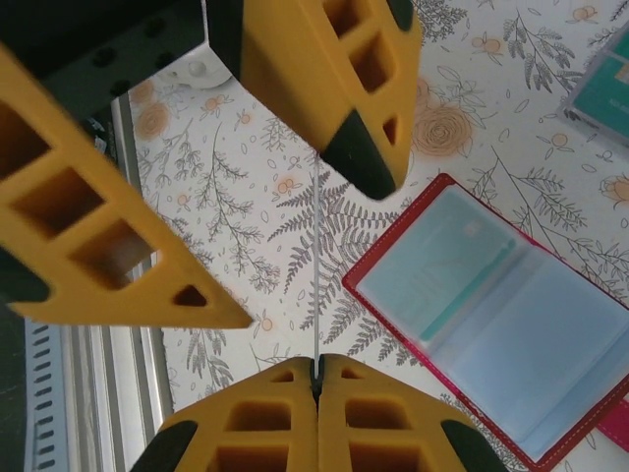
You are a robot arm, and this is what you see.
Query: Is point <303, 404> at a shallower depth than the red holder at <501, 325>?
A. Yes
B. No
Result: A. Yes
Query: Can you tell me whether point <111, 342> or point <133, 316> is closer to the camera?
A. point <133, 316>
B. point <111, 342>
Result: A. point <133, 316>
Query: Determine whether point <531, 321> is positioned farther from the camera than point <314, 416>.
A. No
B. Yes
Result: B. Yes
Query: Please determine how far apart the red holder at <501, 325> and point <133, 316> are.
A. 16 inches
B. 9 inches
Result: B. 9 inches
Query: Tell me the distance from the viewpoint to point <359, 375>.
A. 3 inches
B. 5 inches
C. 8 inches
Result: A. 3 inches
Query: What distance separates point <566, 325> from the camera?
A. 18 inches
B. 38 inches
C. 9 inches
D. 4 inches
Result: C. 9 inches
